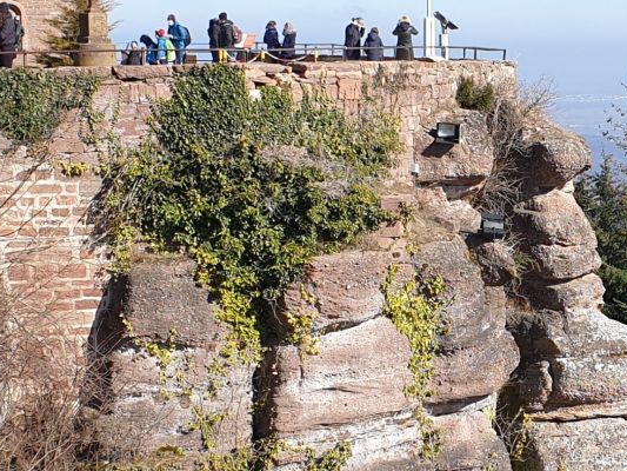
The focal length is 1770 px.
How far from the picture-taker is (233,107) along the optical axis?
55.9ft

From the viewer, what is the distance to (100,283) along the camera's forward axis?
16653 millimetres

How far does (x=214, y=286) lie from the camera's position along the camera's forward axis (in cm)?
1662

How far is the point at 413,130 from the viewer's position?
18718 mm

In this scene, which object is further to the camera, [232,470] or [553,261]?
[553,261]

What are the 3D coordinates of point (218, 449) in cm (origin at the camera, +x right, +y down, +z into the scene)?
(-88, 201, 1691)

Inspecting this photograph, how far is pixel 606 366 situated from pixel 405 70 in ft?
14.2

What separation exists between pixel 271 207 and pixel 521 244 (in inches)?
174

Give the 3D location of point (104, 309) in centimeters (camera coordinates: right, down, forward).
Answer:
(-191, 68, 1667)

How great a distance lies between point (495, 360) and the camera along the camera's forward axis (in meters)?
18.2

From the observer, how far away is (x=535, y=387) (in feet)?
65.4

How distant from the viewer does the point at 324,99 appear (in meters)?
17.8

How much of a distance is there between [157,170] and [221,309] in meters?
1.43

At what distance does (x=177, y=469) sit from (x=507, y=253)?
491 cm

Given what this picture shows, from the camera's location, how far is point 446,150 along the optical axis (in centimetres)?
1886

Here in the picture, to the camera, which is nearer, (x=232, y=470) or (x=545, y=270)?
(x=232, y=470)

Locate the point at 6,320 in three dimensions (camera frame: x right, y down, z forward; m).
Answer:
(-2.70, 0.76, 16.17)

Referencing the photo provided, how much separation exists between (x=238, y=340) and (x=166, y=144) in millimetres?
1955

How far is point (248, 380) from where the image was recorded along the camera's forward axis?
16863 mm

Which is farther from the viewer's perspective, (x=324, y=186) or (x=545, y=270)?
(x=545, y=270)

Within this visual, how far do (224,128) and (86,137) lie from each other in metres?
1.30
